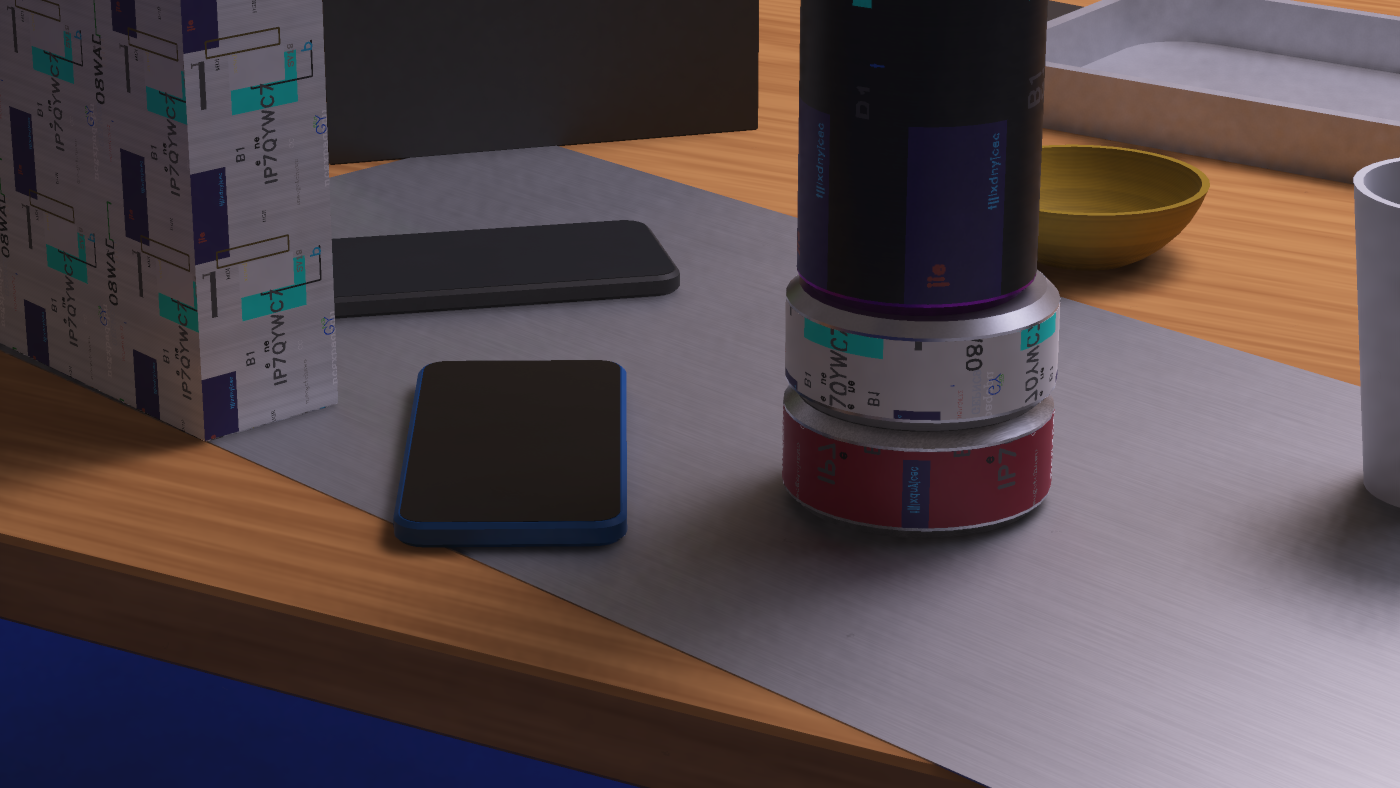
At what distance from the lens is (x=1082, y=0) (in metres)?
1.643

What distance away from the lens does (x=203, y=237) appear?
40.54 inches

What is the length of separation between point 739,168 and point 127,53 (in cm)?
38.2

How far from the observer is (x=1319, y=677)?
2.908ft

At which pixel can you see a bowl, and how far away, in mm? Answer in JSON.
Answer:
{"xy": [1112, 192], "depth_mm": 1273}

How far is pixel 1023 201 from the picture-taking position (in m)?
0.958

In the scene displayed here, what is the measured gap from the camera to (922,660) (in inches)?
35.29

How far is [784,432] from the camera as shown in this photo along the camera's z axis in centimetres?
100.2

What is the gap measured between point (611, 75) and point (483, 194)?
0.326 ft

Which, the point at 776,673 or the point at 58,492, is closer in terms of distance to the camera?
the point at 776,673

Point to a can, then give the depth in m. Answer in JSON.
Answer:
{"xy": [923, 360], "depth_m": 0.954}

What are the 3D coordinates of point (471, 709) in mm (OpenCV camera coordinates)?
(-65, 90, 907)

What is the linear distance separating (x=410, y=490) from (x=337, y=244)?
0.836 ft

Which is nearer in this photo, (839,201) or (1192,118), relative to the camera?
(839,201)

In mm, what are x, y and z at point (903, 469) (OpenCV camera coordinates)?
(62, 23, 967)

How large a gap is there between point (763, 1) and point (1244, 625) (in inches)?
30.64

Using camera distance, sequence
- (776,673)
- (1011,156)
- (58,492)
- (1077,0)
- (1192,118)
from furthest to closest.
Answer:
(1077,0)
(1192,118)
(58,492)
(1011,156)
(776,673)

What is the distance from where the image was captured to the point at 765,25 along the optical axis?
159.1 cm

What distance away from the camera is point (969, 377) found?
0.958m
